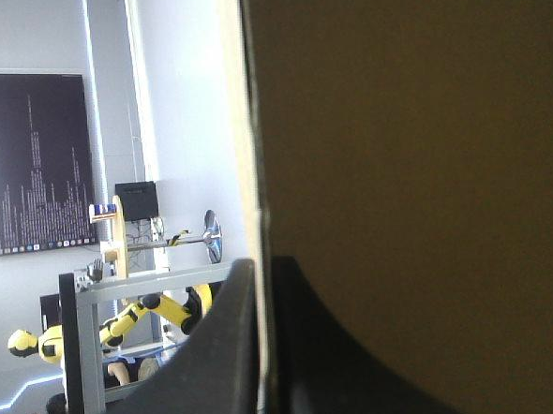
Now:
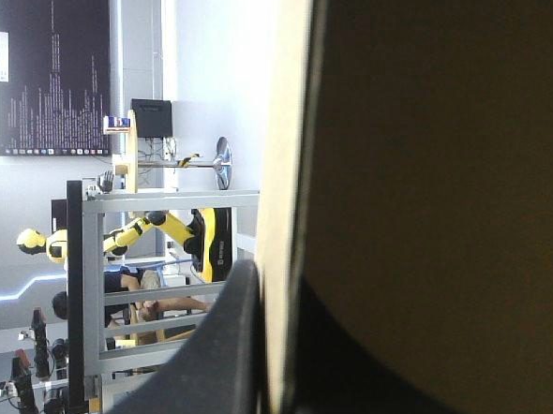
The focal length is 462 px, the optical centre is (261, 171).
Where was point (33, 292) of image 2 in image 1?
[26, 399]
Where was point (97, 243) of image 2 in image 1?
[94, 336]
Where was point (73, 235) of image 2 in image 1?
[68, 330]
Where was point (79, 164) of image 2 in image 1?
[66, 256]
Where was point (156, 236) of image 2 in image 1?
[151, 321]
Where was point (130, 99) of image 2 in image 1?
[114, 185]
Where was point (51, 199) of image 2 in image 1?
[39, 297]
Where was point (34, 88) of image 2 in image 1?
[16, 186]
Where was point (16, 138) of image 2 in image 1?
[0, 238]
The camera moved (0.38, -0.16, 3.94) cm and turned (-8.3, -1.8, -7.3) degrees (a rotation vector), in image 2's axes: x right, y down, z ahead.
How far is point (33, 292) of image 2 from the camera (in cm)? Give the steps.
Match in image 1: (26, 399)
Lens distortion: small
With the camera's turn undone = (26, 399) rotated by (8.3, 1.8, 7.3) degrees = (35, 290)
Shift in x = 35 − 33 = 2 px, too small to triangulate
Depth ≈ 492.5 cm
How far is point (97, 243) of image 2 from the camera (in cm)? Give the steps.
Match in image 1: (94, 336)
Lens distortion: small
With the camera's turn undone = (94, 336) rotated by (8.3, 1.8, 7.3) degrees = (101, 242)
Shift in x = 101 − 97 = 4 px, too small to triangulate
Depth ≈ 190.1 cm
